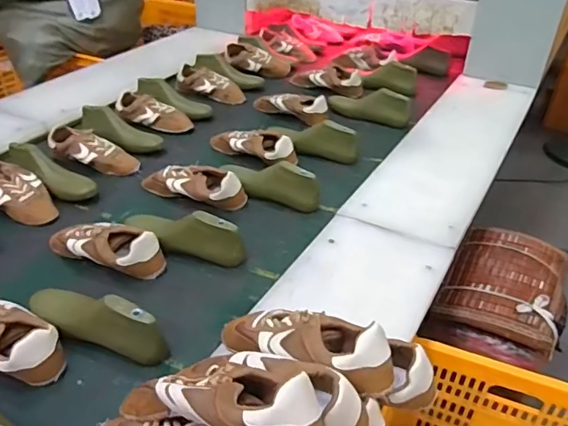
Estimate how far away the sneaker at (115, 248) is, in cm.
96.3
